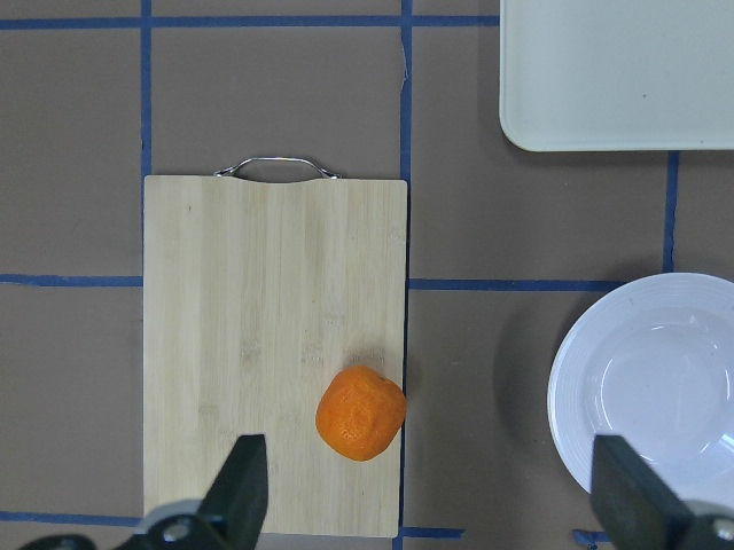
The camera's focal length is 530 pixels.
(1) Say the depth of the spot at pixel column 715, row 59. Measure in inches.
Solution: The depth is 18.4 in.
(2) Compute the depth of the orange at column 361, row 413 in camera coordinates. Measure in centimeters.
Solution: I'd estimate 42.8 cm.
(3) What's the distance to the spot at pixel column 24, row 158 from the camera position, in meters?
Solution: Roughly 0.499 m from the viewpoint.
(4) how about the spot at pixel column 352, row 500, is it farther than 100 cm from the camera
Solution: No.
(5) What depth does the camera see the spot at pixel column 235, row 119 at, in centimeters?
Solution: Approximately 48.9 cm.
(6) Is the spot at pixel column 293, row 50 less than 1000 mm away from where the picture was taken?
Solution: Yes.
